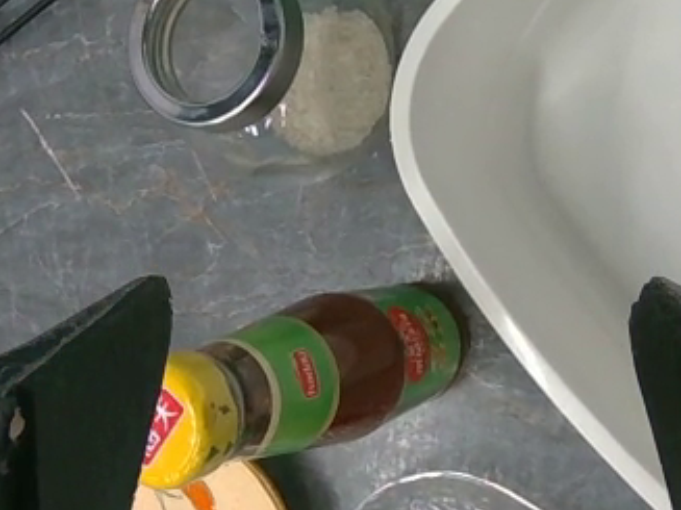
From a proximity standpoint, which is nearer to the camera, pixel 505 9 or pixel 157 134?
pixel 505 9

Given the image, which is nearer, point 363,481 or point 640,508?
point 640,508

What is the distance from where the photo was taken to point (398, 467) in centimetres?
38.3

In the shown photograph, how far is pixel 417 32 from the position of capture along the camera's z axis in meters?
0.290

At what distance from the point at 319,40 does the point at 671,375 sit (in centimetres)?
21.6

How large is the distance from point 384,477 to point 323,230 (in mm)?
120

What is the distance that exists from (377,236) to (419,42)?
0.118 m

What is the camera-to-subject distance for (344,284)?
39.3cm

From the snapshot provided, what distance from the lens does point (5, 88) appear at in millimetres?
486

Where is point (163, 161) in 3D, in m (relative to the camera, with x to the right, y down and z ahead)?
(-0.093, -0.050, 0.438)

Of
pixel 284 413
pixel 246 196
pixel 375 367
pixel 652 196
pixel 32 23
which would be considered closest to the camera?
pixel 284 413

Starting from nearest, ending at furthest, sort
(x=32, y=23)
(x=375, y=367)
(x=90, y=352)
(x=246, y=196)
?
(x=90, y=352) < (x=375, y=367) < (x=246, y=196) < (x=32, y=23)

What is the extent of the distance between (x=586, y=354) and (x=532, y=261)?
4.3 centimetres

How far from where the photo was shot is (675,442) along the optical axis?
125mm

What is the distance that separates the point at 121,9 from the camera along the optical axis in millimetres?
450

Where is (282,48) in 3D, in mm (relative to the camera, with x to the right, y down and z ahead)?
(-20, -73, 288)

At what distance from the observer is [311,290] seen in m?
0.401

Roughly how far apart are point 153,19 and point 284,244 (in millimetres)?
135

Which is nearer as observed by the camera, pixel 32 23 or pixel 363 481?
pixel 363 481

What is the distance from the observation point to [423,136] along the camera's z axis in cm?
29.8

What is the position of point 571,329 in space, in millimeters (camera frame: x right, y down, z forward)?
(87, 28, 302)

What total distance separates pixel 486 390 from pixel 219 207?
16.4 centimetres

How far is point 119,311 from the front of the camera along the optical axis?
13.1cm
